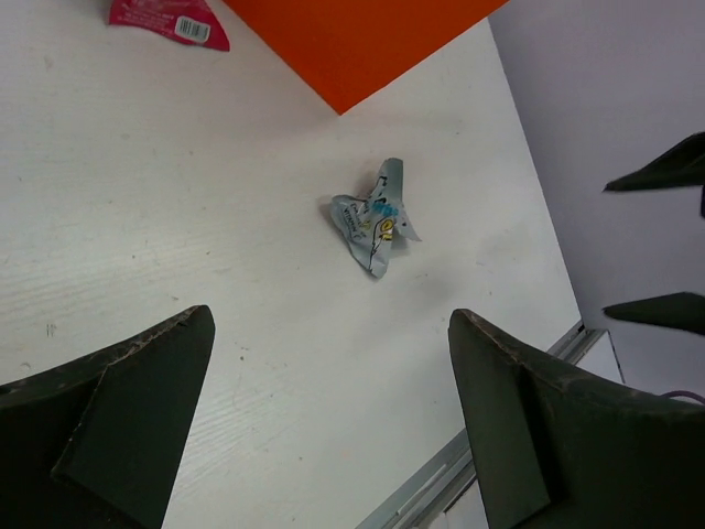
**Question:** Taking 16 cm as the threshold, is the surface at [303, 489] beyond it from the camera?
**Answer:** yes

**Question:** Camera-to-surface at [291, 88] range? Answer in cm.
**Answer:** 36.1 cm

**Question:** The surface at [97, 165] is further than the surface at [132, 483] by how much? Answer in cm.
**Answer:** 15.4 cm

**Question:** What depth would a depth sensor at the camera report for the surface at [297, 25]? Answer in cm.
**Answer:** 32.9 cm

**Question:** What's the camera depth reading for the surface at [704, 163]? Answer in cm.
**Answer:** 24.7 cm

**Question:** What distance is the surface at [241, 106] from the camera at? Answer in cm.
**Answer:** 32.5 cm

